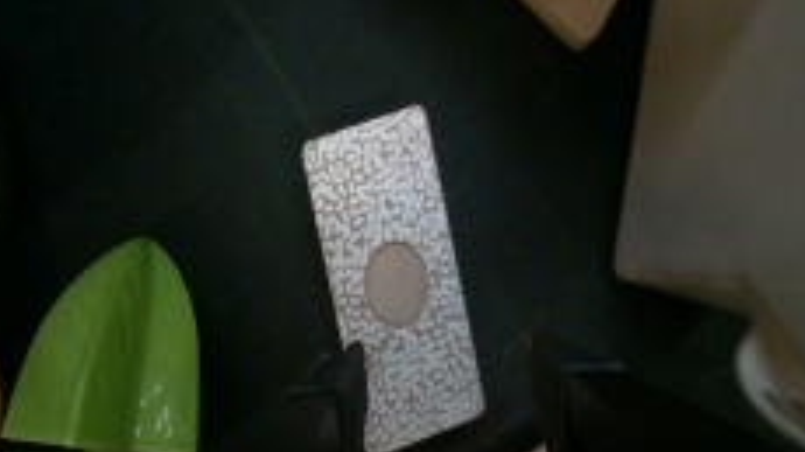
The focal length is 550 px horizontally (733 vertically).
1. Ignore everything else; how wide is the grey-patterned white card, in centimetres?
3.4
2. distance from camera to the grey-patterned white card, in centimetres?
15.4
